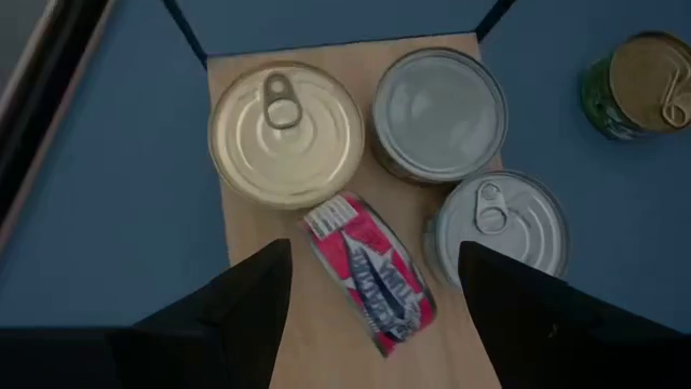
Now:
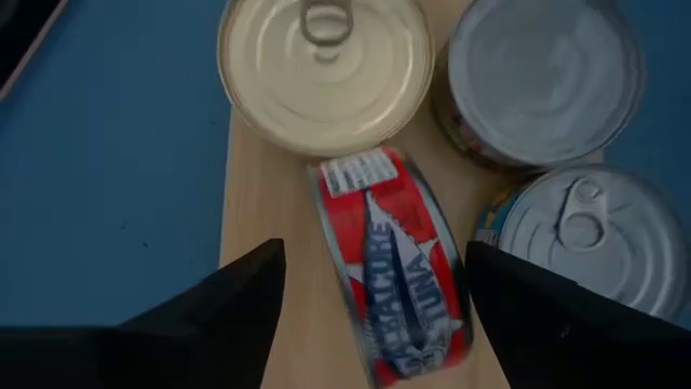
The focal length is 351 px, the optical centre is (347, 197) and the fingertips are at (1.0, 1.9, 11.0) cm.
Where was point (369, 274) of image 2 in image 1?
[358, 282]
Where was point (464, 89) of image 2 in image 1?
[390, 140]
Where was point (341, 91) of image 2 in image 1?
[304, 157]
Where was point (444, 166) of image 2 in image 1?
[389, 192]
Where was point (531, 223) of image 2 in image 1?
[457, 221]
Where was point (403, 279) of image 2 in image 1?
[379, 278]
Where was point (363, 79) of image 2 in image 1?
[317, 147]
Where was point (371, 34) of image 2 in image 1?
[316, 113]
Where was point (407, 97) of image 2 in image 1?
[351, 155]
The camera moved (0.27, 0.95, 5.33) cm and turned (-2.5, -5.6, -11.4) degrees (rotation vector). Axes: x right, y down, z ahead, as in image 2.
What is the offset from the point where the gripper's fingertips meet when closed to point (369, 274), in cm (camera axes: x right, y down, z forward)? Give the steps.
Same point in image 1: (358, 282)
Lens distortion: small
With the camera's turn undone = (358, 282) rotated by (2.5, 5.6, 11.4) degrees = (377, 270)
Disparity in x = 377 - 369 = 8 px, too small to triangulate
Depth: about 9.6 cm
Right of the camera = (x - centre x) * depth / focal length = (369 - 347) * 9.6 / 351 = 0.6 cm
Down from the camera = (y - centre y) * depth / focal length = (274 - 197) * 9.6 / 351 = 2.1 cm
Offset = (right, down, depth) - fingertips = (0.6, 2.1, 9.6) - (1.0, 1.9, 11.0) = (-0.4, 0.2, -1.4) cm
If I closed now, would that point be between the fingertips? yes
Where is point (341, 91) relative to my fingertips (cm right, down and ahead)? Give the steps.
Same point in image 1: (304, 157)
Lens distortion: small
With the camera's turn undone = (304, 157) rotated by (2.5, 5.6, 11.4) degrees = (348, 137)
Disparity in y = 137 - 91 = 46 px
Pixels from centre = 137 - 197 = -60 px
Depth = (focal length * move down - pixels from centre * move ahead) / disparity = (351 * 0.95 - (-60) * 5.33) / 46 = (333.45 - (-319.8)) / 46 = 653.25 / 46 = 14.2 cm
Right of the camera = (x - centre x) * depth / focal length = (341 - 347) * 14.2 / 351 = -0.2 cm
Down from the camera = (y - centre y) * depth / focal length = (91 - 197) * 14.2 / 351 = -4.3 cm
Offset = (right, down, depth) - fingertips = (-0.2, -4.3, 14.2) - (1.0, 1.9, 11.0) = (-1.2, -6.2, 3.2) cm
If I closed now, would that point be between the fingertips? no
